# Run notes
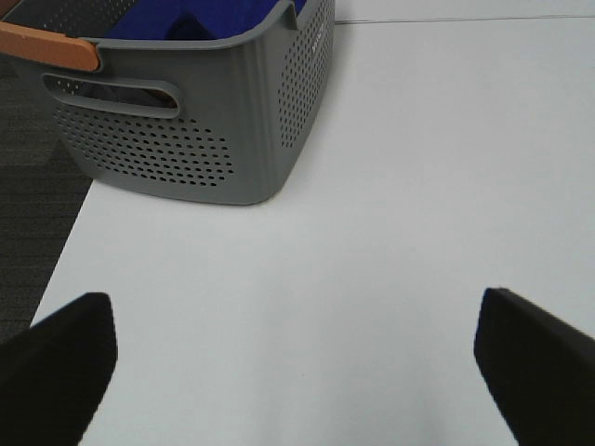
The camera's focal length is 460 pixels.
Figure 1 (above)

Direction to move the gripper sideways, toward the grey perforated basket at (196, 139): left.
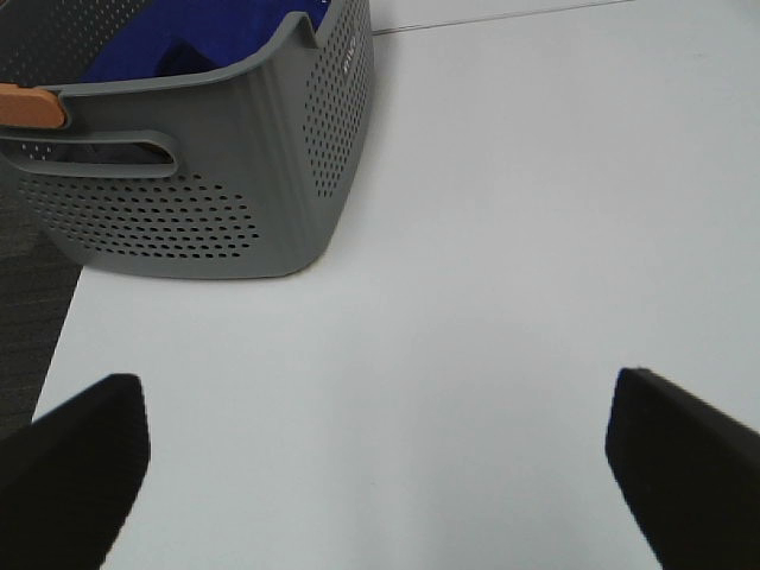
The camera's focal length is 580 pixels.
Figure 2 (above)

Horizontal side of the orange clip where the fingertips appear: right
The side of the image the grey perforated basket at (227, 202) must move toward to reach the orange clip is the left.
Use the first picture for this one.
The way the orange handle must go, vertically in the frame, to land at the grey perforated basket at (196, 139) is down.
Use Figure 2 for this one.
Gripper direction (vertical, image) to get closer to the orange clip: up.
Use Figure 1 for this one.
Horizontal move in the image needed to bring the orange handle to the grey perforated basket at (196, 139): right.
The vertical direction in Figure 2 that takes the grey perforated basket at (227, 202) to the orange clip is up.
